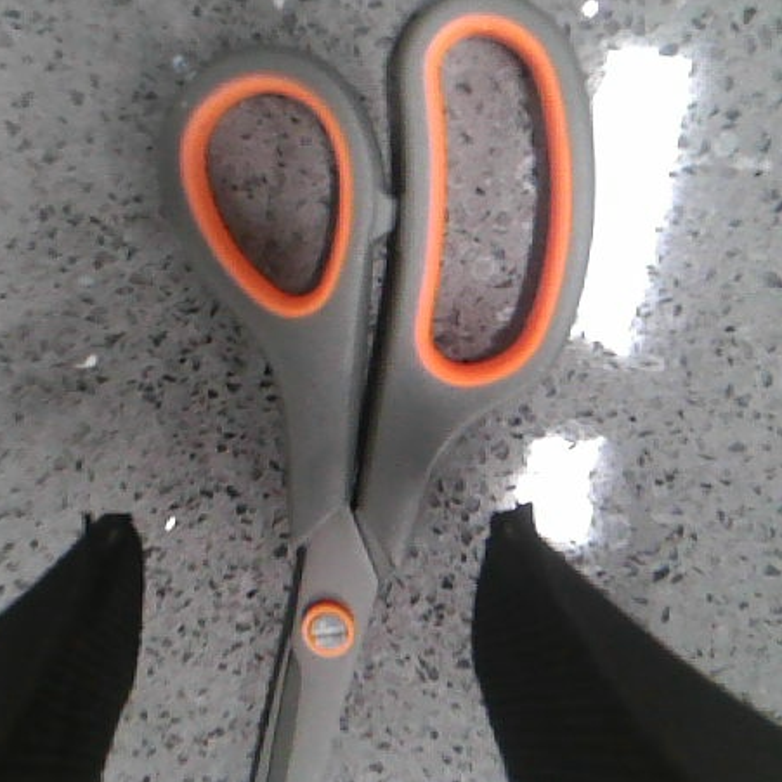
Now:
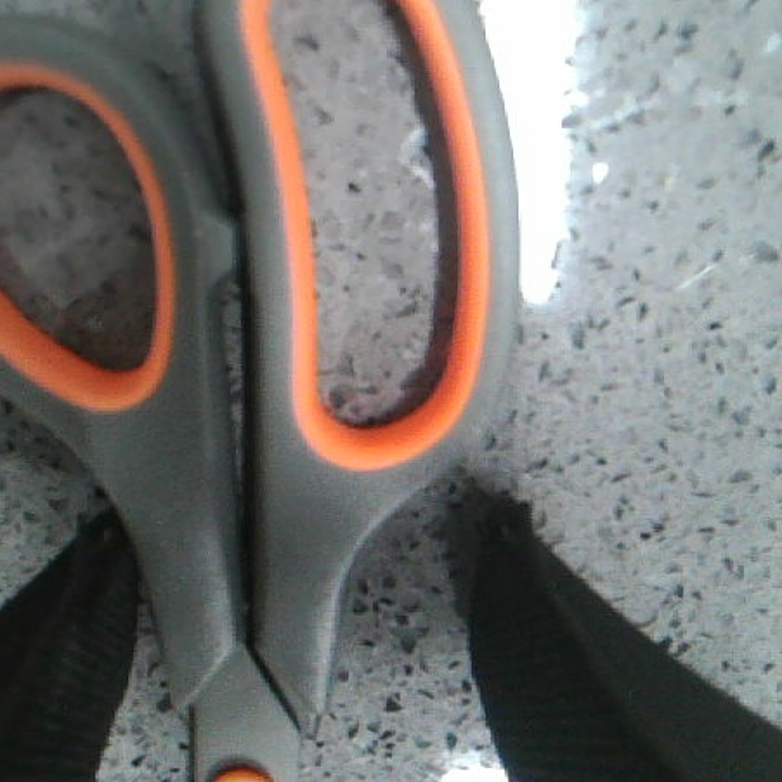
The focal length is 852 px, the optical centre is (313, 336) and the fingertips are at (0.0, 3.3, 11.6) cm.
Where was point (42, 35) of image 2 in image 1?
[293, 60]
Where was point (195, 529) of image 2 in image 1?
[328, 415]
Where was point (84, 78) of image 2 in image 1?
[315, 91]
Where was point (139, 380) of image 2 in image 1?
[308, 301]
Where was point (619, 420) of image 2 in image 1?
[650, 389]
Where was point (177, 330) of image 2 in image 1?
[344, 268]
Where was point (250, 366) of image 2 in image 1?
[385, 307]
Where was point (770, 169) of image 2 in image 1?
out of view
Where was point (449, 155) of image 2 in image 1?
[551, 176]
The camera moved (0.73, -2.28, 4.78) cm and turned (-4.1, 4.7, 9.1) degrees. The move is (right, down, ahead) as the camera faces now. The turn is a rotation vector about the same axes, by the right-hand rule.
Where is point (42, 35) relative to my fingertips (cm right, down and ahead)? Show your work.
In image 1: (293, 60)
Lens distortion: small
Without the rotation = (293, 60) rotated by (4.1, -4.7, -9.1) degrees = (172, 1)
Disparity in x = 172 - 42 = 130 px
Pixels from centre = 172 - 313 = -141 px
Depth = (focal length * move right - pixels from centre * move ahead) / disparity = (852 * 0.73 - (-141) * 4.78) / 130 = (621.96 - (-673.98)) / 130 = 1295.94 / 130 = 10.0 cm
Right of the camera = (x - centre x) * depth / focal length = (42 - 313) * 10.0 / 852 = -3.2 cm
Down from the camera = (y - centre y) * depth / focal length = (35 - 336) * 10.0 / 852 = -3.5 cm
From the fingertips = (right, down, depth) - fingertips = (-3.2, -3.5, 10.0) - (0.0, 3.3, 11.6) = (-3.2, -6.8, -1.6) cm
Between the fingers? no
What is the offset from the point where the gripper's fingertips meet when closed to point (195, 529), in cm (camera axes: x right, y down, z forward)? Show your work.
In image 1: (328, 415)
Lens distortion: small
Without the rotation = (328, 415) rotated by (4.1, -4.7, -9.1) degrees = (266, 356)
Disparity in y = 356 - 529 = -173 px
Pixels from centre = 356 - 336 = 20 px
Depth = (focal length * move down - pixels from centre * move ahead) / disparity = (852 * (-2.28) - 20 * 4.78) / (-173) = (-1942.56 - 95.6) / (-173) = -2038.16 / (-173) = 11.8 cm
Right of the camera = (x - centre x) * depth / focal length = (195 - 313) * 11.8 / 852 = -1.6 cm
Down from the camera = (y - centre y) * depth / focal length = (529 - 336) * 11.8 / 852 = 2.7 cm
From the fingertips = (right, down, depth) - fingertips = (-1.6, 2.7, 11.8) - (0.0, 3.3, 11.6) = (-1.6, -0.6, 0.2) cm
Between the fingers? yes
